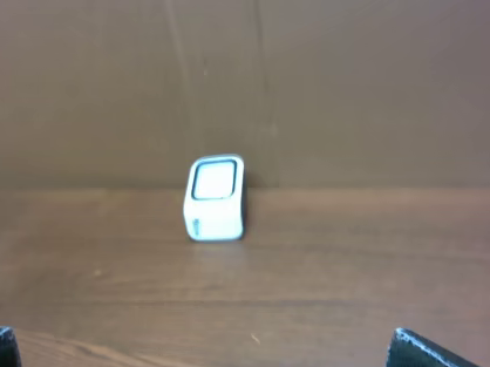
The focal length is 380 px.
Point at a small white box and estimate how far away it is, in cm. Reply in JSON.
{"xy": [216, 191], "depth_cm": 59.8}
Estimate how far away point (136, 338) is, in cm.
47.7
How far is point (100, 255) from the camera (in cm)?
64.7
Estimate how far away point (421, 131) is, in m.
0.56
